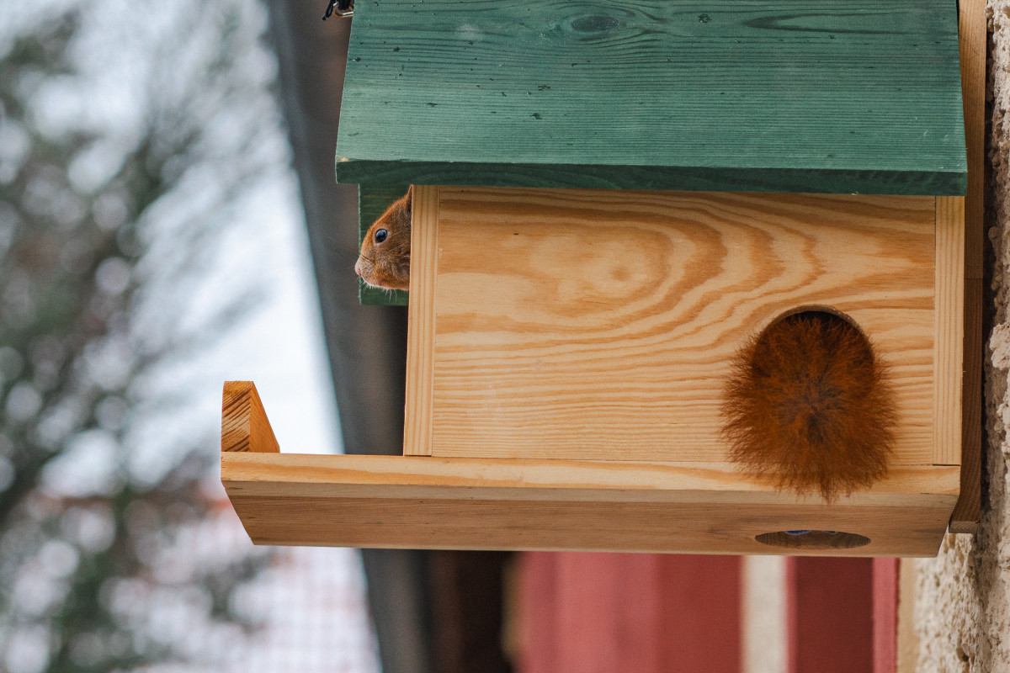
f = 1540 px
the light wooden front panel located at (643, 312) long side - 0.285 meters
camera range to the light wooden front panel located at (643, 312) - 0.846 meters
